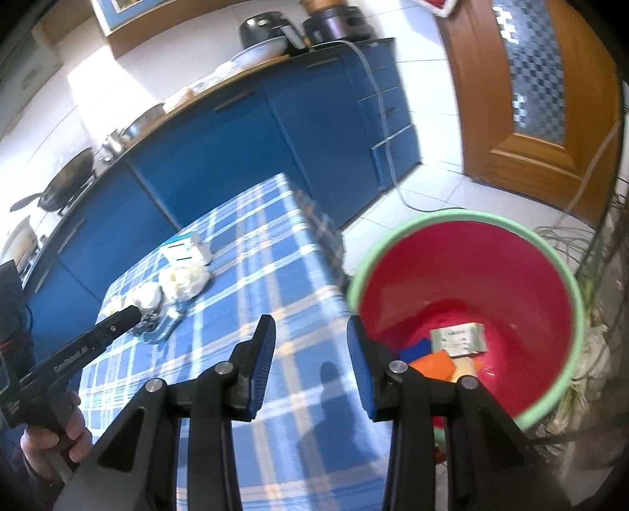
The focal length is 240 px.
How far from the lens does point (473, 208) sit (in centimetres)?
91.2

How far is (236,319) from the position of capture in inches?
9.33

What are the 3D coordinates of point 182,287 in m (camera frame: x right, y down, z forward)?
(-0.160, 0.034, 0.269)

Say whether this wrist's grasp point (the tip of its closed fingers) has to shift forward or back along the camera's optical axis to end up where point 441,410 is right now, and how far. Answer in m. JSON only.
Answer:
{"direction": "back", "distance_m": 0.067}

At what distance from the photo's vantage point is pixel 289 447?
0.434 ft

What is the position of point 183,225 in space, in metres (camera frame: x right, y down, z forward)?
(-0.398, -0.107, 0.672)

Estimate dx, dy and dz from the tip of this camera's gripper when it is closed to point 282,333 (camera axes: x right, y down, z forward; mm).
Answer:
(-27, 28, 75)

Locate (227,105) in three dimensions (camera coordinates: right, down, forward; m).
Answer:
(-0.254, -0.466, 0.590)

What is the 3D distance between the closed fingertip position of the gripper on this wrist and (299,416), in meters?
0.079

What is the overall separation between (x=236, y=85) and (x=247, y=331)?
2.347 feet

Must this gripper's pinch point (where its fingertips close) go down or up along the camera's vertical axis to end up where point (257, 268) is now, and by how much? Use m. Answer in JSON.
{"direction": "up", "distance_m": 0.026}

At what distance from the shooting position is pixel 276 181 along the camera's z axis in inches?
17.29

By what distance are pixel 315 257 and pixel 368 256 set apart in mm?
57

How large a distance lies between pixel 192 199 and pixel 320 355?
659 millimetres

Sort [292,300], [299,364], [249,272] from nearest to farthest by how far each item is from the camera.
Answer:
[299,364]
[292,300]
[249,272]

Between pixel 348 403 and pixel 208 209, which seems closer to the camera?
pixel 348 403

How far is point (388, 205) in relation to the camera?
1.139 metres

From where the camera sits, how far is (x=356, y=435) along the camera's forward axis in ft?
0.409

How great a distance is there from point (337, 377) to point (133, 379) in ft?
0.932

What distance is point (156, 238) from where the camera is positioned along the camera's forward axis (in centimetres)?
63.2

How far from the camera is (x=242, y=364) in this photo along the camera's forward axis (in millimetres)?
80

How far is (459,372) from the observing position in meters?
0.298

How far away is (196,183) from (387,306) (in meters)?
0.635

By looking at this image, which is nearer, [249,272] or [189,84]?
[249,272]

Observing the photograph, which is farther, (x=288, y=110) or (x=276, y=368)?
(x=288, y=110)

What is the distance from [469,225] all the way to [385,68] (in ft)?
3.522

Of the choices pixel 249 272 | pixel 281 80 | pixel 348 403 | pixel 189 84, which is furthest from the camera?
pixel 189 84
